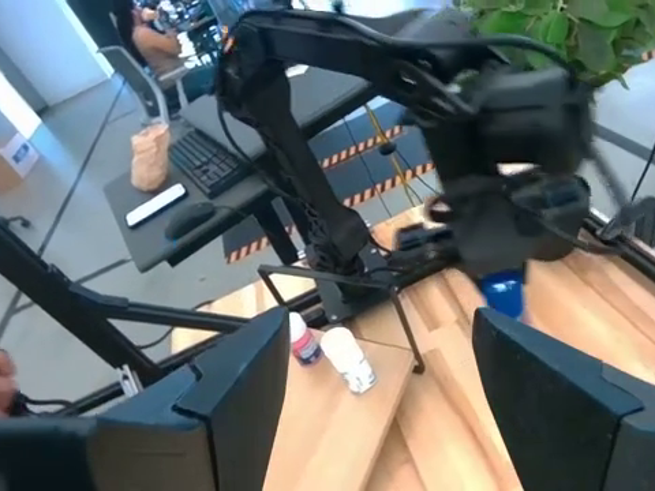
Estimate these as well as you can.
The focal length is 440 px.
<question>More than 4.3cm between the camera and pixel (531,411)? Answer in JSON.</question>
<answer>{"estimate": true}</answer>
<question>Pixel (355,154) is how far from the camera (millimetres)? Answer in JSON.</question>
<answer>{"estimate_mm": 2696}</answer>
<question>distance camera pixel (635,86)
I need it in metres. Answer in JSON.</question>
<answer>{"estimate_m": 2.431}</answer>
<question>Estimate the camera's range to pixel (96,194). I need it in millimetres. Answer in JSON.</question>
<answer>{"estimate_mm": 3911}</answer>
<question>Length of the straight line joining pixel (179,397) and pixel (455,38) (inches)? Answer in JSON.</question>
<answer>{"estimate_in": 13.5}</answer>
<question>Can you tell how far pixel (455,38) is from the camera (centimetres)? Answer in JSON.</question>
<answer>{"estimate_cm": 33.2}</answer>
